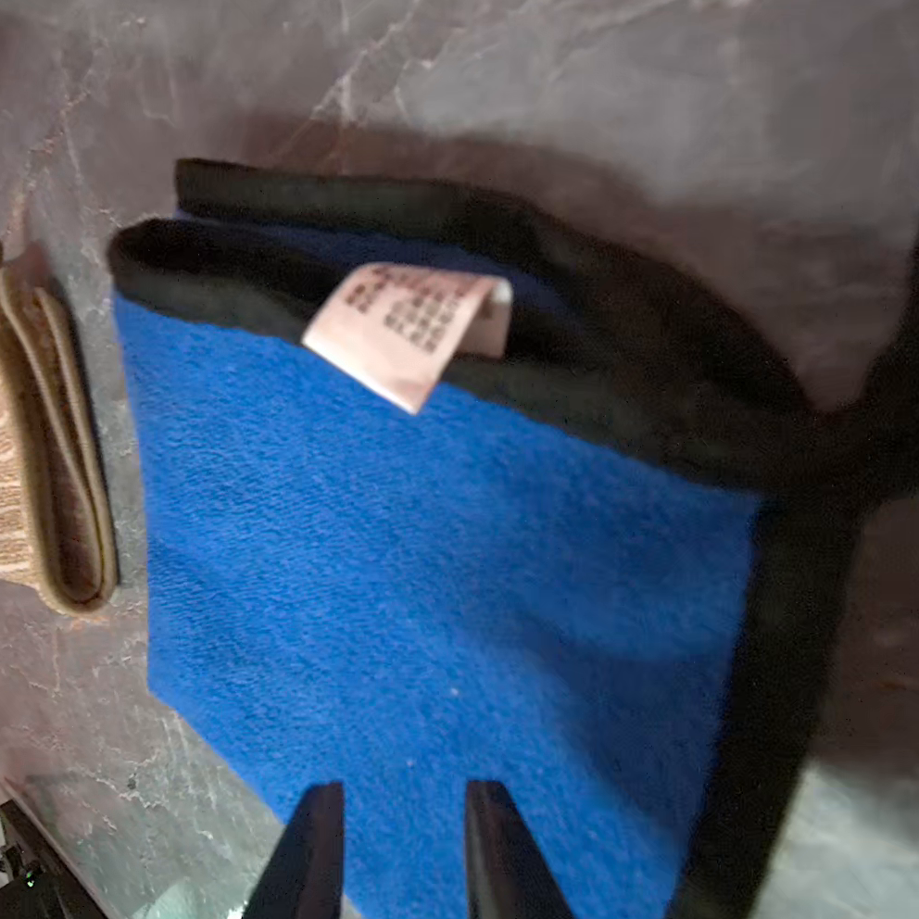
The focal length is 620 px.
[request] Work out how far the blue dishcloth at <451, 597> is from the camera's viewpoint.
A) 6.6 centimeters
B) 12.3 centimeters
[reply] B)
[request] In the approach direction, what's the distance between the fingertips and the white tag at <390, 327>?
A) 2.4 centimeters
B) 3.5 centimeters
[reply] B)
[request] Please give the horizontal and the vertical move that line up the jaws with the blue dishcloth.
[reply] right: 1.0 centimeters, up: 1.1 centimeters
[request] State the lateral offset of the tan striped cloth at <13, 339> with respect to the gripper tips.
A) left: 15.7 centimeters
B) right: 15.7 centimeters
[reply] A)
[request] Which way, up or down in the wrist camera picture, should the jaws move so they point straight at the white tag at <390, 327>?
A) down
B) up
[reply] B)
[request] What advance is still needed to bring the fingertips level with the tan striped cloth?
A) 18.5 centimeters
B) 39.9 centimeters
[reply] A)
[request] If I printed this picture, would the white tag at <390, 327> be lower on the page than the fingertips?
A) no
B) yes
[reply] A)
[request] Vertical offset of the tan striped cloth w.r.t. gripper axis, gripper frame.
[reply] up: 1.8 centimeters
